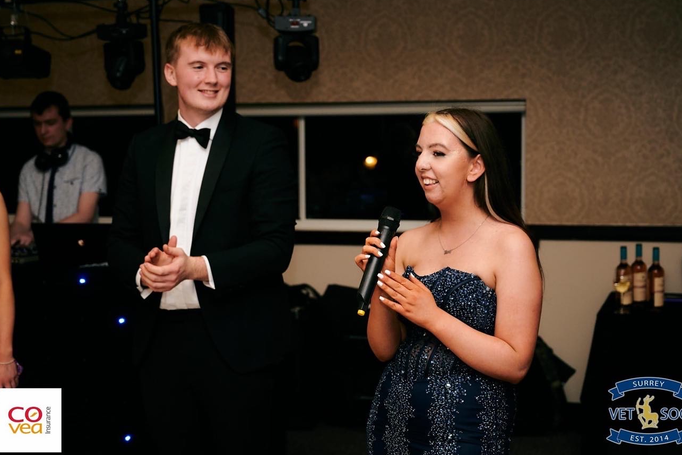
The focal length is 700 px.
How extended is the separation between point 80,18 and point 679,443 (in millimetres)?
4415

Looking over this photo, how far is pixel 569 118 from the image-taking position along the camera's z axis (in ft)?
13.5

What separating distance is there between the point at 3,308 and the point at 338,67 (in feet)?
8.98

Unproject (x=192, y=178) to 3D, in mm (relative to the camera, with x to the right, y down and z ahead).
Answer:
(-431, -144, 2032)

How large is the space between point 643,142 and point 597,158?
0.87 ft

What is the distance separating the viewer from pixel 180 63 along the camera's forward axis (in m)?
2.02

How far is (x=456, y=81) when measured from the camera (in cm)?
426

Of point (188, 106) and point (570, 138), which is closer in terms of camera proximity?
point (188, 106)

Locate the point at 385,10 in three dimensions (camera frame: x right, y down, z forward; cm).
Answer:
(28, -135, 434)

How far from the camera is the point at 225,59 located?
2036mm

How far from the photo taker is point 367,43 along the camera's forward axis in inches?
173

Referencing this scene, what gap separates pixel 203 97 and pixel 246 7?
2.61m

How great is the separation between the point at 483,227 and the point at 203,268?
0.76 metres

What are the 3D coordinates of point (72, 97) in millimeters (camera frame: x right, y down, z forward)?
(-1841, -892, 4796)

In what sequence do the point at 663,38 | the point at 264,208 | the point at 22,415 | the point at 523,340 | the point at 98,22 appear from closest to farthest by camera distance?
the point at 523,340, the point at 264,208, the point at 22,415, the point at 663,38, the point at 98,22

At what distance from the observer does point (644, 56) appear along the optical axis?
401cm

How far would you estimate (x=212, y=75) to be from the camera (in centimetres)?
201

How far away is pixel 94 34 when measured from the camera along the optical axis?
4.76m

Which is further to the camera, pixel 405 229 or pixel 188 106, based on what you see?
pixel 405 229

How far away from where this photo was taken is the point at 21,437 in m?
2.53

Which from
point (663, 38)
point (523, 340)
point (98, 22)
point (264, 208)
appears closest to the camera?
point (523, 340)

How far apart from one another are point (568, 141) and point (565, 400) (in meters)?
1.51
